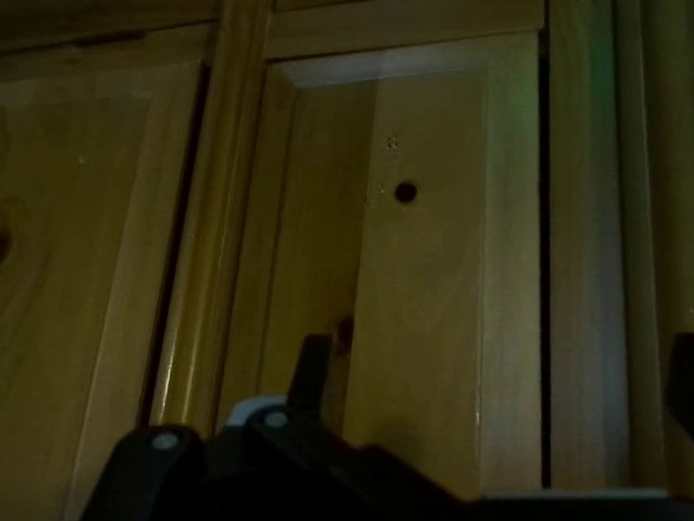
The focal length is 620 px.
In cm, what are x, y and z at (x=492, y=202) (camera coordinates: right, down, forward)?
(6.8, -2.7, 28.6)

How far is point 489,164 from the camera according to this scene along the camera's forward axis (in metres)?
0.293

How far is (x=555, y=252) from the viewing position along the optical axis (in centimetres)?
27.1

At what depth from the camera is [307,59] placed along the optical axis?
1.162 ft

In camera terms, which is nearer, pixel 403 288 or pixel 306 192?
pixel 403 288

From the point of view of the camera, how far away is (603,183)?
0.893ft

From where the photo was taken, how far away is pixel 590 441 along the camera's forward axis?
239 mm

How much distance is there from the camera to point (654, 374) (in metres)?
0.230

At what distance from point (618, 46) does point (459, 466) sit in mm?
204

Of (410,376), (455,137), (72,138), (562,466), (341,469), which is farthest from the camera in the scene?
(72,138)

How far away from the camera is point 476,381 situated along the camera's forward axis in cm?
26.1

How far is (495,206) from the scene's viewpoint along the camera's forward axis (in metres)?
0.285

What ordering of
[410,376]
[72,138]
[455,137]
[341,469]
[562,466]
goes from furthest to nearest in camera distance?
[72,138] > [455,137] > [410,376] > [562,466] > [341,469]

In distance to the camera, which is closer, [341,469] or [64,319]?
[341,469]

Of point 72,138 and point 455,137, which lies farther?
point 72,138

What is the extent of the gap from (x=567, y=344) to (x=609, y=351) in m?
0.017

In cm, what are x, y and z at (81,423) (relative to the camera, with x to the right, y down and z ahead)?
(-12.7, 7.8, 30.7)

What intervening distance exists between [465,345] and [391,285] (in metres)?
0.045

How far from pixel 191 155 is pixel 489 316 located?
0.187m

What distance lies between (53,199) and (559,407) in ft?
0.948

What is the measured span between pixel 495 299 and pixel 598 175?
0.240 feet

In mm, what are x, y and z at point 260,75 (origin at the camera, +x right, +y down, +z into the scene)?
(-48, -105, 359)

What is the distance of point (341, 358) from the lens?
28.4 centimetres
